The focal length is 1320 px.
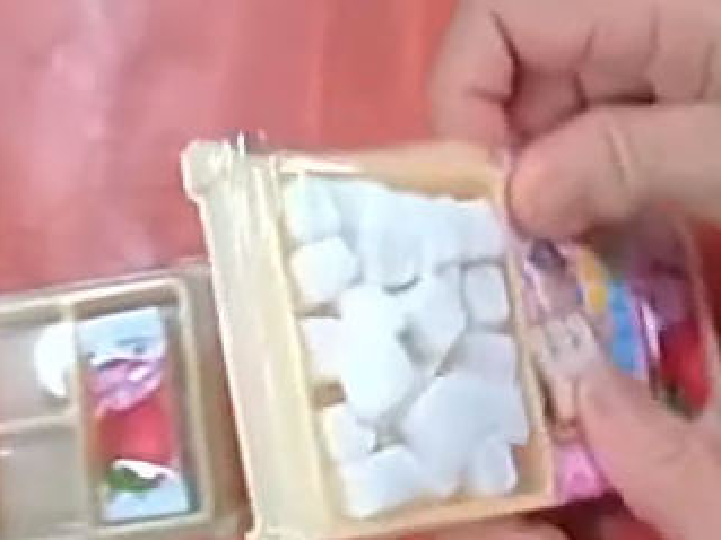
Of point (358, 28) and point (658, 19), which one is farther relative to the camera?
point (358, 28)

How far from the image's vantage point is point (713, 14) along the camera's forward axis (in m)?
0.254

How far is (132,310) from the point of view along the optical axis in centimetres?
36.7

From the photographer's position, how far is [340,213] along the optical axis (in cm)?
23.9

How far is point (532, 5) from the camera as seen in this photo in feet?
0.857

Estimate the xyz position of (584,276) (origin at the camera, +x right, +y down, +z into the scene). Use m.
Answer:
(0.048, 0.001, 0.279)

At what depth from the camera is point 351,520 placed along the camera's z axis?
224 mm

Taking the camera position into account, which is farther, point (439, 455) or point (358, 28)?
point (358, 28)

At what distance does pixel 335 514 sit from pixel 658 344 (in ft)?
0.333

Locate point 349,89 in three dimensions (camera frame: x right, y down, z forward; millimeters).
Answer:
(-3, -54, 392)

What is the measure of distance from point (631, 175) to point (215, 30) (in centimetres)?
16.9

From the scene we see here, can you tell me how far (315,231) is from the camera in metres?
0.236

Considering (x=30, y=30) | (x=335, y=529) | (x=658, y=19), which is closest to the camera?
(x=335, y=529)

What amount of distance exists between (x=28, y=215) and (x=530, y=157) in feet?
0.584

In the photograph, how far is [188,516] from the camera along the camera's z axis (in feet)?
1.161

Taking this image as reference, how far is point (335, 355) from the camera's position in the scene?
0.769 feet

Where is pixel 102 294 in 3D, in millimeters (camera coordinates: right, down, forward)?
(-72, 7, 369)

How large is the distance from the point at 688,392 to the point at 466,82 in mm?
88

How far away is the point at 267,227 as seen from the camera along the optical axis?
0.770 feet

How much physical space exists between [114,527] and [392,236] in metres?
0.155

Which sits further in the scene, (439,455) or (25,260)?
(25,260)

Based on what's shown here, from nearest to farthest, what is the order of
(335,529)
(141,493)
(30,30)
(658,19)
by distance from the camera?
(335,529) < (658,19) < (141,493) < (30,30)

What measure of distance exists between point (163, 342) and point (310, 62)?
9.5 cm
